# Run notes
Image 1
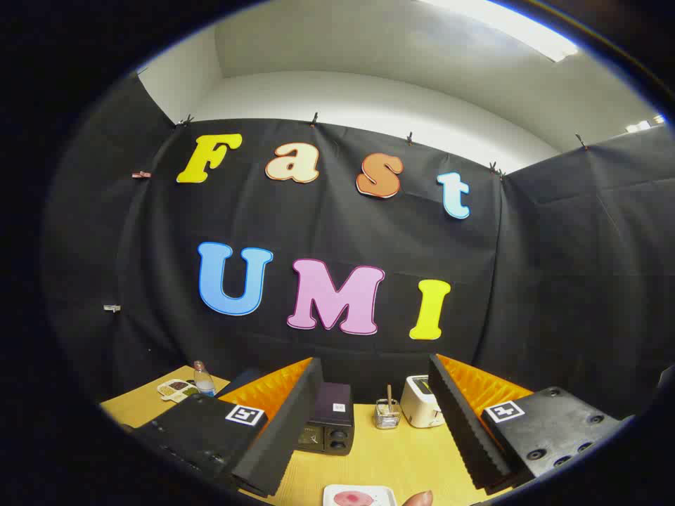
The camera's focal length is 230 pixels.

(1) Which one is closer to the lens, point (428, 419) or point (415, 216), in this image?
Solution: For point (428, 419) versus point (415, 216), closer to the camera is point (428, 419).
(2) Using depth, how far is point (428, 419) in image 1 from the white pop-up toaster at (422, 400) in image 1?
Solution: The distance from point (428, 419) in image 1 to the white pop-up toaster at (422, 400) in image 1 is 0.104 metres.
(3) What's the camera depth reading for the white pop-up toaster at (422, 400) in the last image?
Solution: The white pop-up toaster at (422, 400) in the last image has a depth from the camera of 0.534 metres.
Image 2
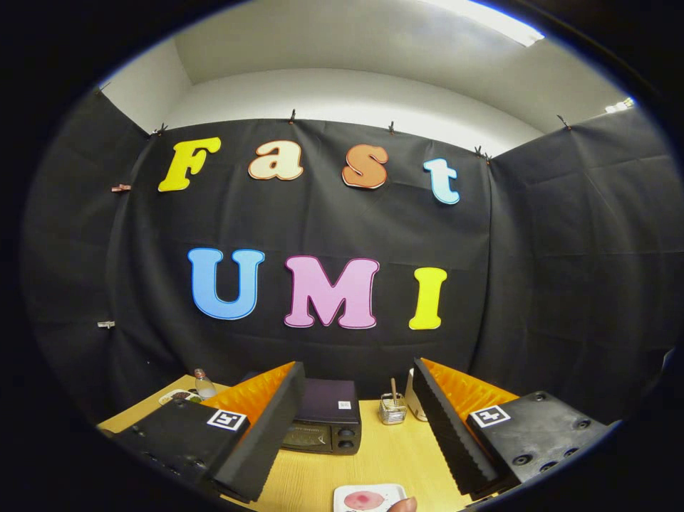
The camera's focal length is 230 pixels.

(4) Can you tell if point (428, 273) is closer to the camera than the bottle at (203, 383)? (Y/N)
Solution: N
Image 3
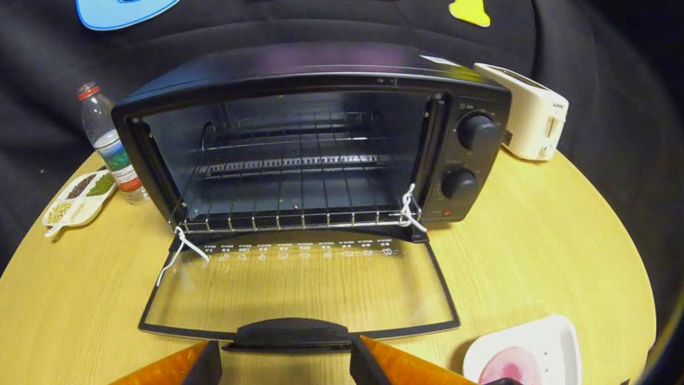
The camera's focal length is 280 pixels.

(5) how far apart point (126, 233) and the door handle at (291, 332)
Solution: The distance from point (126, 233) to the door handle at (291, 332) is 0.307 metres.
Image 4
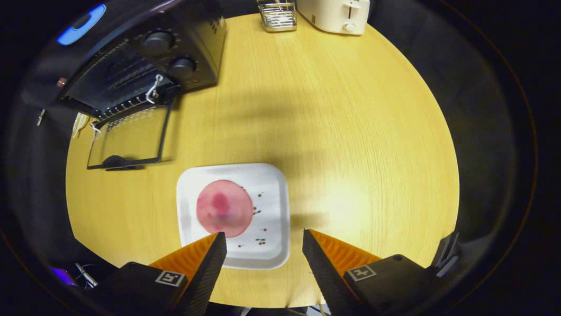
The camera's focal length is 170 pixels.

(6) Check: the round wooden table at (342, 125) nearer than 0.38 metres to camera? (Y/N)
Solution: Y
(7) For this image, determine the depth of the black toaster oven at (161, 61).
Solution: The black toaster oven at (161, 61) lies at roughly 0.163 metres from the camera.
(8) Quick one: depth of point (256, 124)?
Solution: Along the camera's viewing axis, point (256, 124) is 0.240 metres out.
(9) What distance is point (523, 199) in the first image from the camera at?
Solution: The picture puts point (523, 199) in the first image at a depth of 0.839 metres.
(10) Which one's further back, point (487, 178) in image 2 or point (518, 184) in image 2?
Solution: When point (487, 178) in image 2 and point (518, 184) in image 2 are compared by camera distance, the farther is point (487, 178) in image 2.
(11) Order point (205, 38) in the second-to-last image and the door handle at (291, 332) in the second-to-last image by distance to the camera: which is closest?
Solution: Of point (205, 38) in the second-to-last image and the door handle at (291, 332) in the second-to-last image, the camera is closer to the door handle at (291, 332) in the second-to-last image.
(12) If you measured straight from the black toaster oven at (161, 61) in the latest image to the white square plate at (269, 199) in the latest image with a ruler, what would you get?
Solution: The distance of the black toaster oven at (161, 61) in the latest image from the white square plate at (269, 199) in the latest image is about 0.281 metres.
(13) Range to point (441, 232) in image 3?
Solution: Point (441, 232) in image 3 lies at roughly 0.334 metres from the camera.
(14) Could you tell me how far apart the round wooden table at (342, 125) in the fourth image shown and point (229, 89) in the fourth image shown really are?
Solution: Going straight from the round wooden table at (342, 125) in the fourth image shown to point (229, 89) in the fourth image shown covers 0.194 metres.
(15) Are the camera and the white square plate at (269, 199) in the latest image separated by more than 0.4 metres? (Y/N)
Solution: N
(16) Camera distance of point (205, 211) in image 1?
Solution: Measured from the camera, point (205, 211) in image 1 is 0.863 metres away.
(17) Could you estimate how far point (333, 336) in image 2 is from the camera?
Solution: Measured from the camera, point (333, 336) in image 2 is 0.845 metres away.
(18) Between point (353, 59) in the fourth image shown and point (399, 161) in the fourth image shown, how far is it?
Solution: A string stretched from point (399, 161) in the fourth image shown to point (353, 59) in the fourth image shown would measure 0.224 metres.
